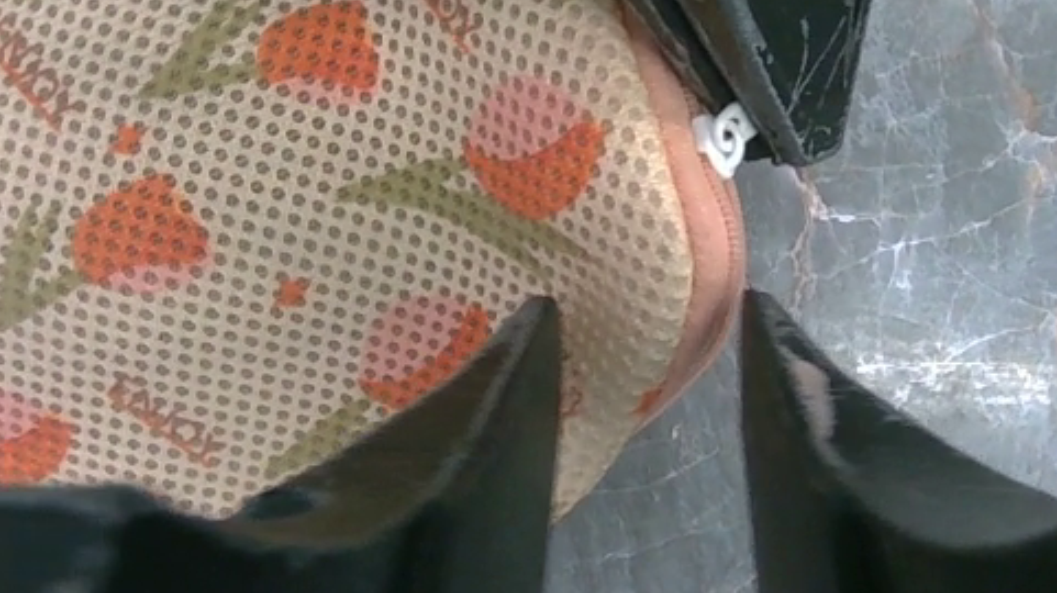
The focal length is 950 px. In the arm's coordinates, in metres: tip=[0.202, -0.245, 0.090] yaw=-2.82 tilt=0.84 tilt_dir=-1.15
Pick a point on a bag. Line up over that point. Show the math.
Bag: at (253, 115)
Spot straight below the gripper: (648, 314)
Error right in the picture ≈ -0.066 m
Error up in the picture ≈ 0.032 m
Picture right, in the arm's axes = (cos(yaw), sin(yaw)) = (cos(-2.82), sin(-2.82)) = (-0.949, -0.316)
Picture up, in the arm's axes = (-sin(yaw), cos(yaw)) = (0.316, -0.949)
Move = error right · picture right + error up · picture up = -0.066 · (-0.949, -0.316) + 0.032 · (0.316, -0.949) = (0.073, -0.010) m
New position = tip + move = (0.202, -0.245) + (0.073, -0.010) = (0.275, -0.255) m
Distance to move = √(0.073² + (-0.010)²) = 0.074 m
Lined up to begin with (within 0.02 m)? 0.074 ≥ 0.02, so no
